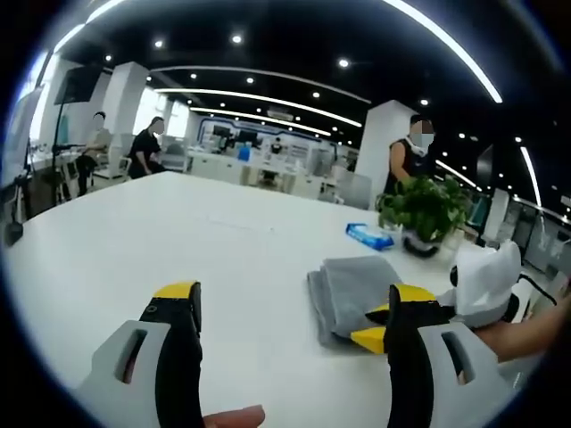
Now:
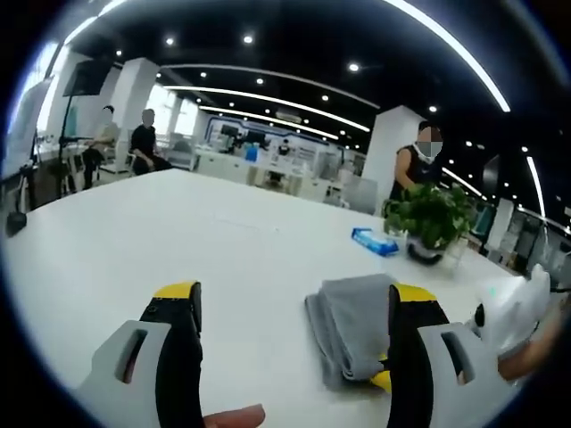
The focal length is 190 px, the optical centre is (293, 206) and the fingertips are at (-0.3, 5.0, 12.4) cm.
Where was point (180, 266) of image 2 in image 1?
[175, 267]
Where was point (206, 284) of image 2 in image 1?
[204, 284]
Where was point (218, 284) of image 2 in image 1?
[215, 285]
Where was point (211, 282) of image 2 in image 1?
[208, 282]
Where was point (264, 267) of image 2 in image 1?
[259, 265]
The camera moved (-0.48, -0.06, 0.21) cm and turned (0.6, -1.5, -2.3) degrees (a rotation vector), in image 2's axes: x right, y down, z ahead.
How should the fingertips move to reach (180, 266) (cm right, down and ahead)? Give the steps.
In image 1: (175, 267)
Lens distortion: too large to triangulate
Estimated depth ≈ 27.2 cm
Right of the camera ≈ -19.4 cm
Down from the camera ≈ 10.3 cm
Offset = (right, down, depth) - fingertips = (-19.4, 10.3, 27.2) - (-0.3, 5.0, 12.4) = (-19.1, 5.3, 14.8) cm
Would closing now pinch that exact spot? no
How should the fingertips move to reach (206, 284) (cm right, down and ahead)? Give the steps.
In image 1: (204, 284)
Lens distortion: too large to triangulate
Estimated depth ≈ 25.5 cm
Right of the camera ≈ -13.6 cm
Down from the camera ≈ 12.3 cm
Offset = (right, down, depth) - fingertips = (-13.6, 12.3, 25.5) - (-0.3, 5.0, 12.4) = (-13.3, 7.3, 13.1) cm
Would closing now pinch that exact spot? no
